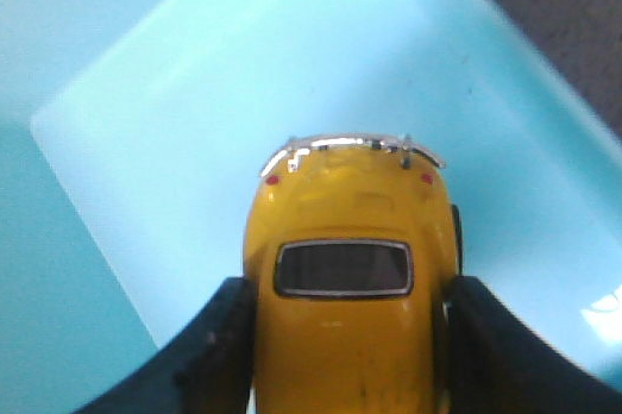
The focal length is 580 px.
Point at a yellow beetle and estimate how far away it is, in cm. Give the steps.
Pixel: (344, 339)
Edges: (256, 313), (445, 313)
Size in the image = 445 - 256 = 189 px
True size ~ 3.1 cm
Distance from the camera = focal length * true size / size in the image = 580 * 3.1 / 189 = 9.5 cm
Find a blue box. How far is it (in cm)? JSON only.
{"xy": [149, 76], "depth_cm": 31.4}
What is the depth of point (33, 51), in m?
0.284
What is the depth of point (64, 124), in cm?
32.7
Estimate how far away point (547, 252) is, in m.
0.259
